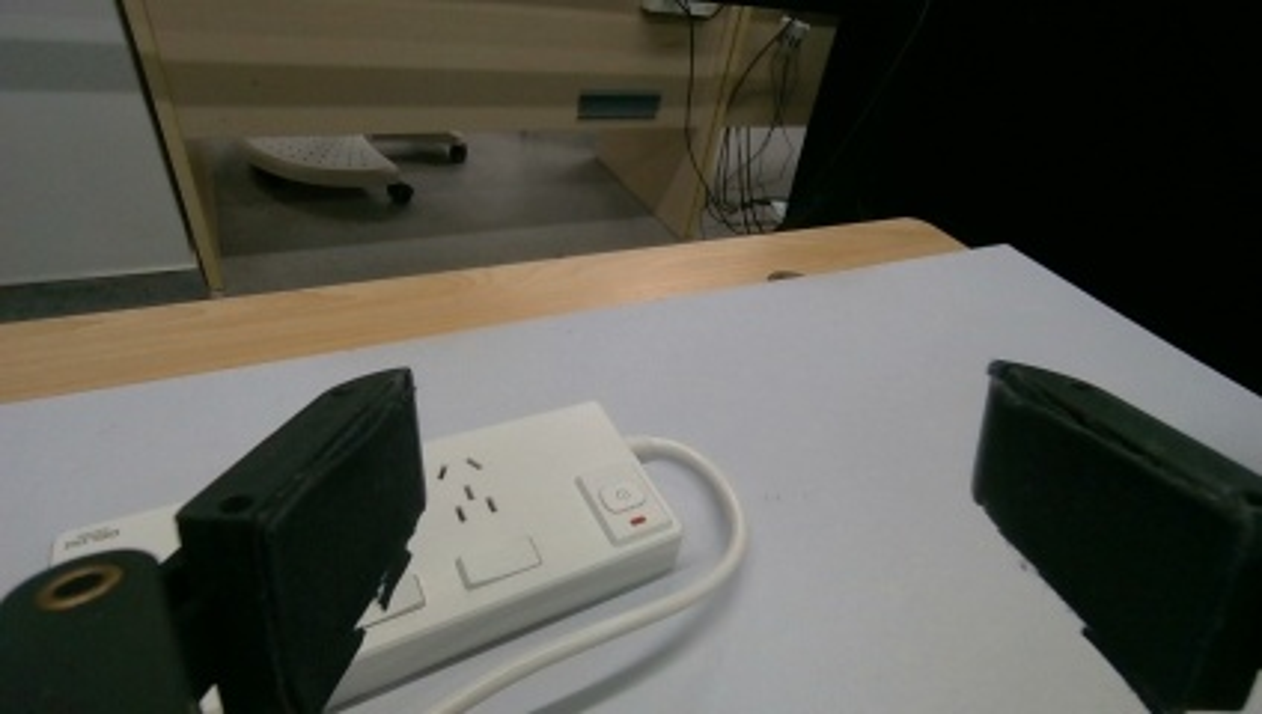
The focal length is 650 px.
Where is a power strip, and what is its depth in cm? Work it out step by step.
Location: (549, 528)
Opposite edges: (436, 440), (512, 631)
Size in pixels = √((512 - 436)² + (631 - 440)²) = 206 px
Actual size ≈ 8.8 cm
Depth = focal length × actual size / size in pixels = 650 × 8.8 / 206 = 27.8 cm
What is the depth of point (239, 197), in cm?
170.9
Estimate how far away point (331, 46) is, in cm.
121.6
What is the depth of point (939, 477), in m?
0.356
